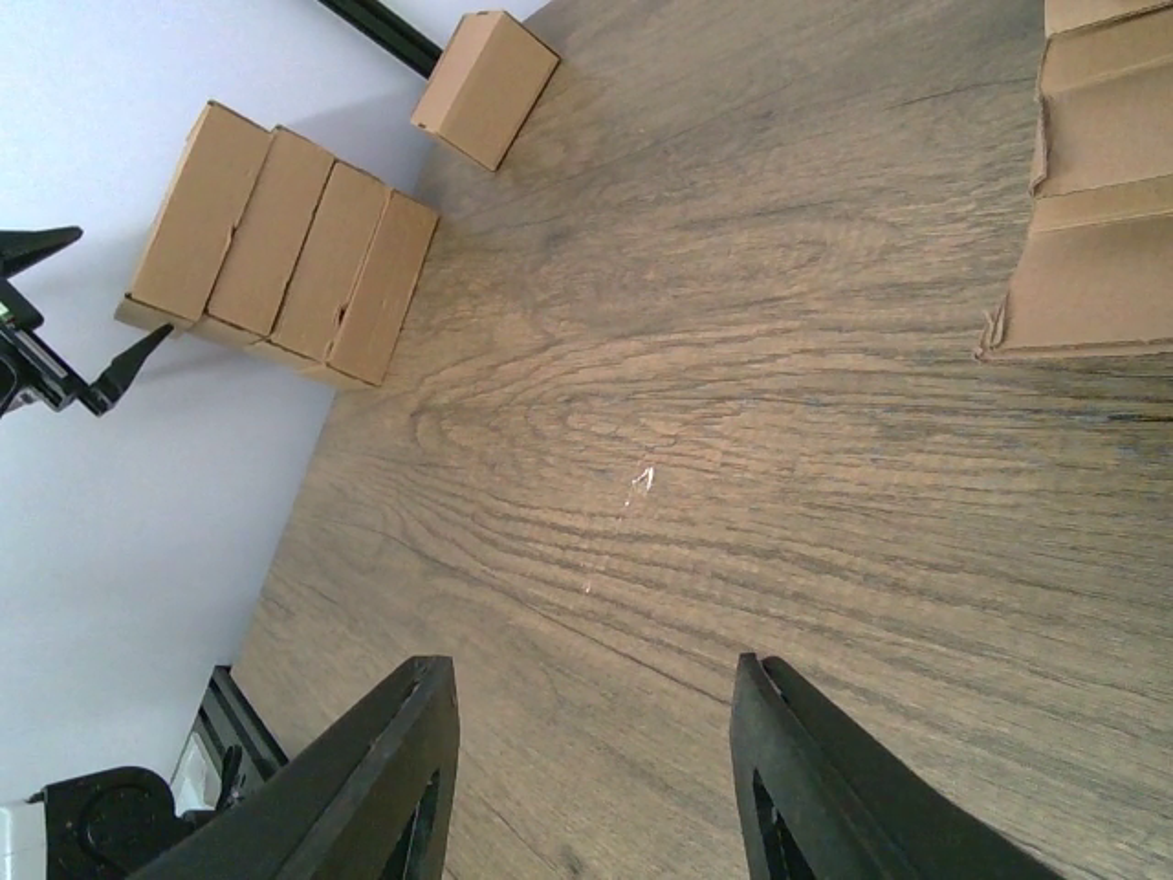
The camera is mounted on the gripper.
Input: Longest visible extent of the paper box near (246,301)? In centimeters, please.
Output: It measures roughly 19.2 centimeters.
